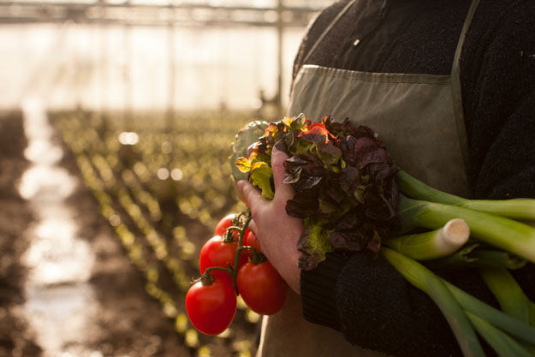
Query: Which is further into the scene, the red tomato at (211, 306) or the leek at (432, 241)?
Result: red tomato
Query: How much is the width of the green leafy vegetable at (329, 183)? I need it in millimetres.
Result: 192
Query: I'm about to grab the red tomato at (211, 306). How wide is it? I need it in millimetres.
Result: 67
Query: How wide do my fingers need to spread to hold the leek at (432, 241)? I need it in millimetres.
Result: 31
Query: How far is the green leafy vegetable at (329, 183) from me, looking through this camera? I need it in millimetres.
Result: 961
